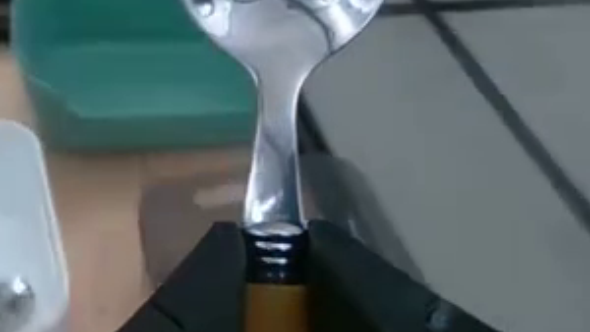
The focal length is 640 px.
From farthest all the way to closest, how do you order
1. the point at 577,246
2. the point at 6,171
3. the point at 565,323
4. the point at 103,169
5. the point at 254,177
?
the point at 577,246 → the point at 565,323 → the point at 103,169 → the point at 6,171 → the point at 254,177

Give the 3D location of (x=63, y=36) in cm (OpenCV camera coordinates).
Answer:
(-18.7, -10.5, 49.2)

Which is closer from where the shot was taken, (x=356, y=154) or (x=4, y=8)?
(x=4, y=8)

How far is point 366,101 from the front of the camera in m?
1.829

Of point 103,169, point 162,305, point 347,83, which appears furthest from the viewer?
point 347,83

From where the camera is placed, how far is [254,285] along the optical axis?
0.098 m

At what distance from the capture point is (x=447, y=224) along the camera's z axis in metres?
1.611

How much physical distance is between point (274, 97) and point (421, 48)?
200.2 centimetres

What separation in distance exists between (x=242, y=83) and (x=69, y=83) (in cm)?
14.2

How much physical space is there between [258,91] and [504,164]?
1.767 metres

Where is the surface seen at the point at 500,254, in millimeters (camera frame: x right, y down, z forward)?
(474, 206, 1590)

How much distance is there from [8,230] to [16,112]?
0.108 metres

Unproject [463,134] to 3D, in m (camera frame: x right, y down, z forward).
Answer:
(0.452, -0.089, 1.827)

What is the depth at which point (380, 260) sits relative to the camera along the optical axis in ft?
0.300

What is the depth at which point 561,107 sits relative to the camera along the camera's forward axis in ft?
6.535

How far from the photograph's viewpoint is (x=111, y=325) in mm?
374

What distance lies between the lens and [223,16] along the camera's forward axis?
111 mm

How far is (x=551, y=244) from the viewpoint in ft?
5.390

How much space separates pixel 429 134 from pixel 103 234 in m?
1.476

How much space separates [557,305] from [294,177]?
1569mm

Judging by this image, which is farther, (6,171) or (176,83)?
(176,83)

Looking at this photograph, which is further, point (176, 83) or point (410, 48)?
point (410, 48)

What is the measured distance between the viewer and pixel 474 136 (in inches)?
72.09
